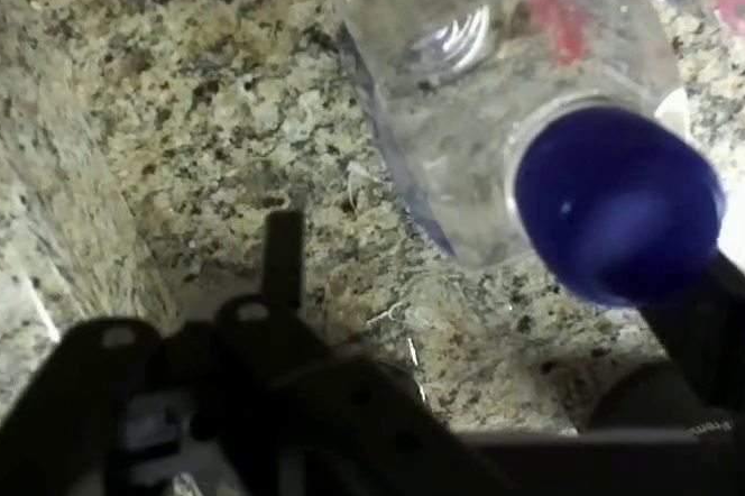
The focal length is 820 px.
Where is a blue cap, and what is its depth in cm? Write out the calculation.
Location: (616, 184)
Edge pixels: (542, 130), (693, 281)
Span in pixels = √((693 - 542)² + (281 - 130)²) = 214 px
Actual span ≈ 3.4 cm
Depth = focal length × actual span / span in pixels = 820 × 3.4 / 214 = 13.0 cm
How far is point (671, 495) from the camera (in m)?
0.089
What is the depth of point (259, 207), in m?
0.320
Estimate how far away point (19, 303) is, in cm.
19.8
